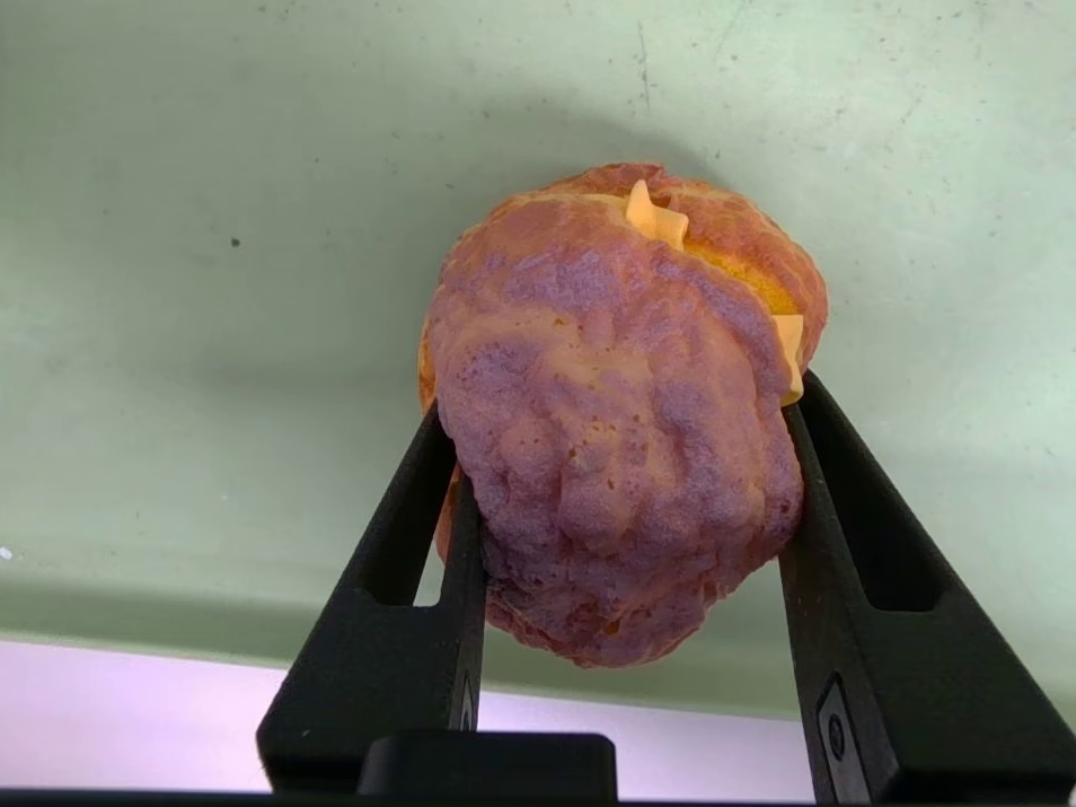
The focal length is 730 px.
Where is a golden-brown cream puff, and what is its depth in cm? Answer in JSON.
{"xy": [622, 452], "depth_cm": 9.4}
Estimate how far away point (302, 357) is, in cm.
14.2
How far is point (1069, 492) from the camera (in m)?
0.151
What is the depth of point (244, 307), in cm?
13.9
